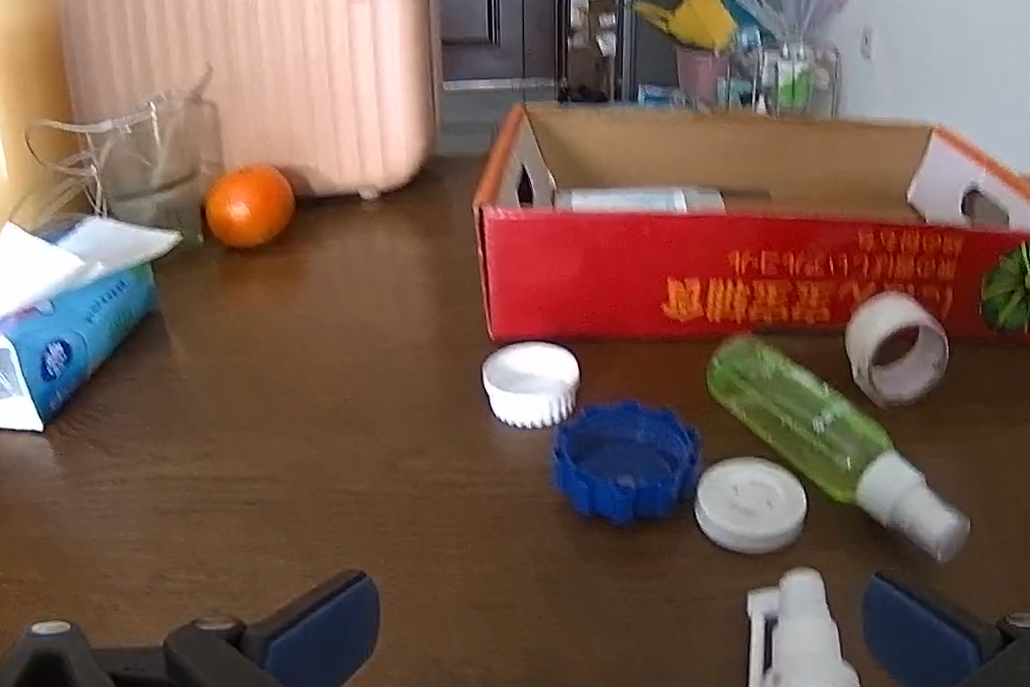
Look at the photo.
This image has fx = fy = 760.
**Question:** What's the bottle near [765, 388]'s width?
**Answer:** 32 mm

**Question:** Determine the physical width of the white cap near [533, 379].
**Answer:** 40 mm

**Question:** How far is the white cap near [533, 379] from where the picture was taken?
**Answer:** 325 mm

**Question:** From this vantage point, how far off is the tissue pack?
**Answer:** 282 mm

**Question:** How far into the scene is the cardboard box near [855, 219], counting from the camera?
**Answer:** 345 mm

